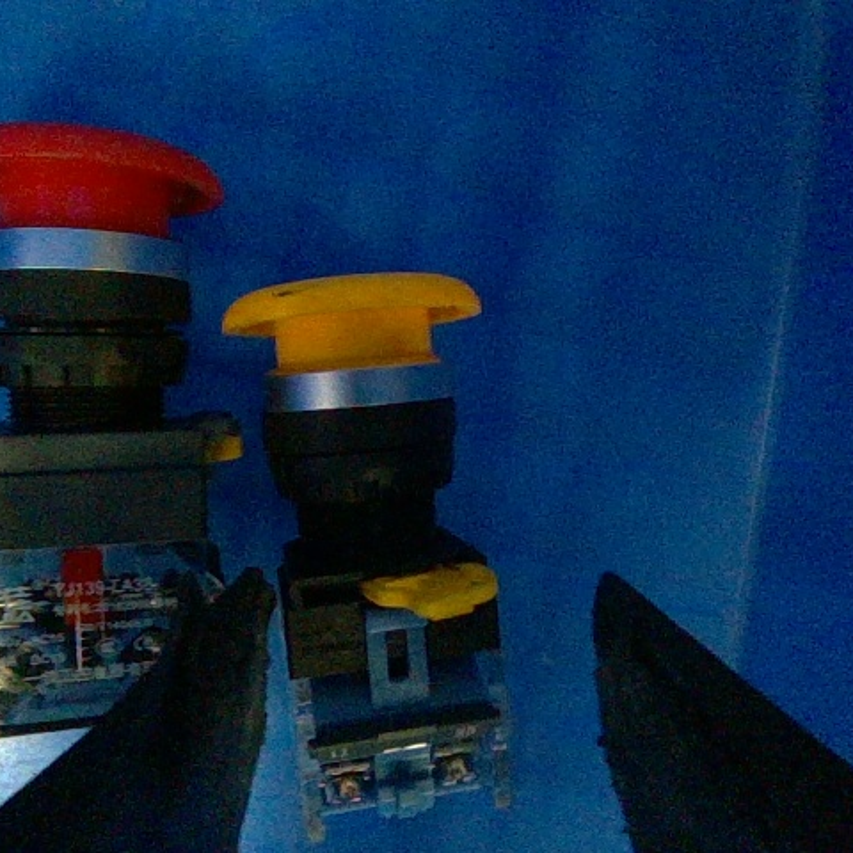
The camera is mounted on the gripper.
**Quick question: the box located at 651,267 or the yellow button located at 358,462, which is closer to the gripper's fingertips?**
The yellow button.

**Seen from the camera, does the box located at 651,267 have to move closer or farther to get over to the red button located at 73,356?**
Closer.

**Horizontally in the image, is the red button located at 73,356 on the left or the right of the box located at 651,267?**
Left.

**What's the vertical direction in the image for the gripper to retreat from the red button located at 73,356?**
Down.

